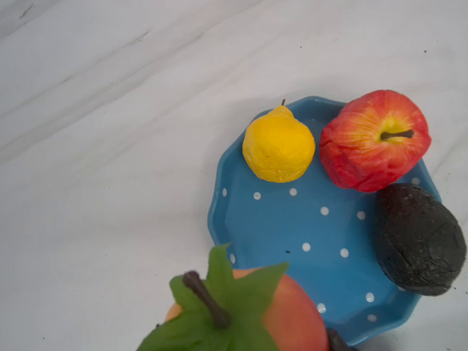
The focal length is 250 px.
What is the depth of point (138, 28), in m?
0.264
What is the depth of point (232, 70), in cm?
25.7
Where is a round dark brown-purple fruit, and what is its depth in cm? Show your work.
Pixel: (417, 238)
Opposite edges: (414, 292), (424, 190)
Span in the image = √((424 − 414)² + (292 − 190)²) = 102 px
Physical span ≈ 7.0 cm
Distance from the camera = focal length × physical span ÷ span in the image = 250 × 7.0 ÷ 102 = 17.2 cm
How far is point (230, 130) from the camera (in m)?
0.246
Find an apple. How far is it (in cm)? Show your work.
Pixel: (375, 140)
Opposite edges: (348, 103), (398, 178)
Span in the image = √((398 − 348)² + (178 − 103)²) = 90 px
Physical span ≈ 6.1 cm
Distance from the camera = focal length × physical span ÷ span in the image = 250 × 6.1 ÷ 90 = 16.9 cm
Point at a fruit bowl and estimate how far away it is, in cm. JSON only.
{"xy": [303, 222], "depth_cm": 22.1}
